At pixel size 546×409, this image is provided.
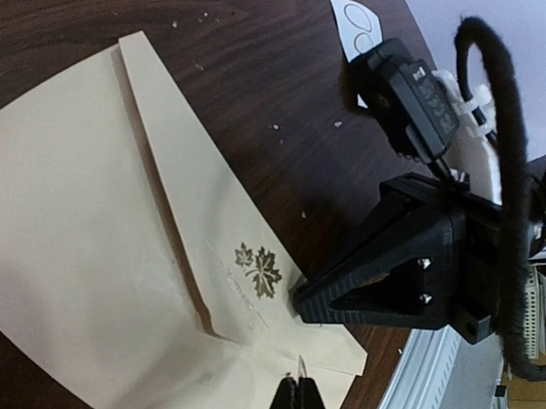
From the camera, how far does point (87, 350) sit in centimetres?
9.1

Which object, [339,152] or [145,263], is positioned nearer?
[145,263]

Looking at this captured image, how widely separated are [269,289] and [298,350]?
37mm

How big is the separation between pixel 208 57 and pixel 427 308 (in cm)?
16.6

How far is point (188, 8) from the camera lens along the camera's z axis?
0.14 meters

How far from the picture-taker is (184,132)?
0.432ft

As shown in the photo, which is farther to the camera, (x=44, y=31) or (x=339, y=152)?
(x=339, y=152)

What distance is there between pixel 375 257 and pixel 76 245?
0.398ft

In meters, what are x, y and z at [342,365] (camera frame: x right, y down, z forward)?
(0.041, 0.096, 0.176)

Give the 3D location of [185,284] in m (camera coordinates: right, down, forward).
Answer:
(-0.034, 0.030, 0.121)

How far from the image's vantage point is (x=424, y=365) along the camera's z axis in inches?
10.22

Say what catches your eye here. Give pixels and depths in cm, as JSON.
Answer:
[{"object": "gold maple leaf", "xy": [258, 269], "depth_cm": 14.7}, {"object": "white sticker card", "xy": [358, 28], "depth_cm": 26.2}]

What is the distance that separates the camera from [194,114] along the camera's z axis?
13.8 cm

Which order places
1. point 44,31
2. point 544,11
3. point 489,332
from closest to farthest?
point 44,31 → point 489,332 → point 544,11

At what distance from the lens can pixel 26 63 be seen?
8.9 cm

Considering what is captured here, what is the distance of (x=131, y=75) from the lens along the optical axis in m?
0.12

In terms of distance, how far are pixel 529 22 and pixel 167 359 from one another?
62.6 cm

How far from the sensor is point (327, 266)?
156mm
